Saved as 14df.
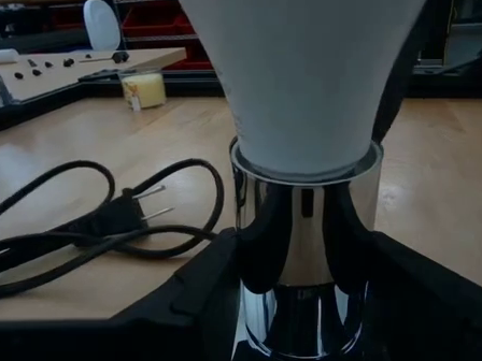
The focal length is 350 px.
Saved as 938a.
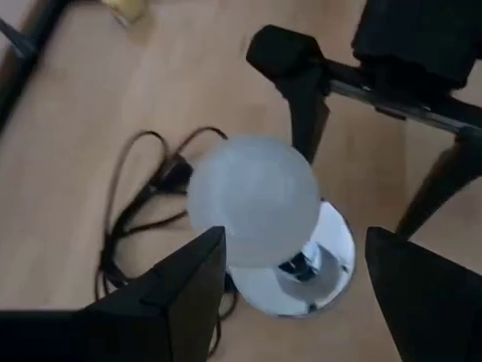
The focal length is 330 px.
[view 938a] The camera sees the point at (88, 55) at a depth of 432 millimeters.
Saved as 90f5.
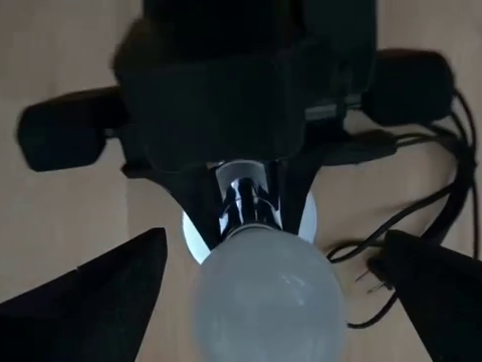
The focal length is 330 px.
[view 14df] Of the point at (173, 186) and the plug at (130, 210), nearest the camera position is the plug at (130, 210).
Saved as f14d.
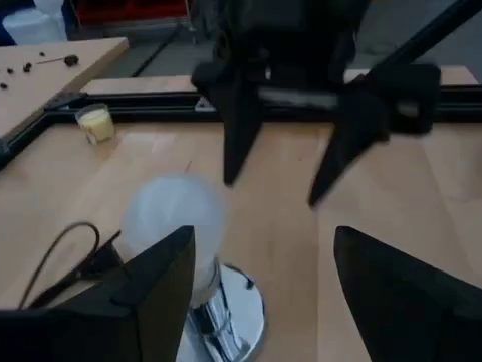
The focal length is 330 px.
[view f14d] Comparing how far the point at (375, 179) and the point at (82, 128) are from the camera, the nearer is the point at (375, 179).
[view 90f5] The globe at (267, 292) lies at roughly 101 millimeters from the camera.
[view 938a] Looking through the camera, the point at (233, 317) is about 261 millimeters away.
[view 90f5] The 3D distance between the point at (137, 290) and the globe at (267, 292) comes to 40 millimeters.
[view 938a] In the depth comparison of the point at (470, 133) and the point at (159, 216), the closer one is the point at (470, 133).
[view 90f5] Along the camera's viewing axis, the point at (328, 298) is 102 millimeters out.
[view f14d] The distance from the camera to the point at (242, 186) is 408 millimeters.
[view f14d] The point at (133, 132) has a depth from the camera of 534 millimeters.
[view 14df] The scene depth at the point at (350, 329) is 102 millimeters.
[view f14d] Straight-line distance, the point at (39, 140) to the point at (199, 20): 2797 millimeters.
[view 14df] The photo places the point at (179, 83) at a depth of 471 millimeters.
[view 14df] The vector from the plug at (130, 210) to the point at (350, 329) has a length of 139 millimeters.
